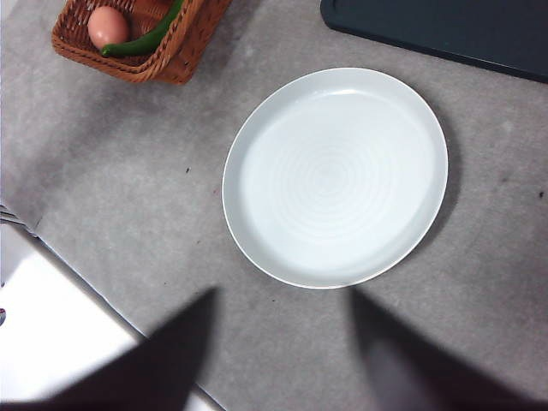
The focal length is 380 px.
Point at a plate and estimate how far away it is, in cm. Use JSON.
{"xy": [336, 175], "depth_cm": 32.0}
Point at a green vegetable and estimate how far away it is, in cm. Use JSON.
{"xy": [147, 43], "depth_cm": 38.9}
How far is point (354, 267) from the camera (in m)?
0.289
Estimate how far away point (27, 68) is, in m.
0.564
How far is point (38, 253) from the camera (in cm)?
44.5
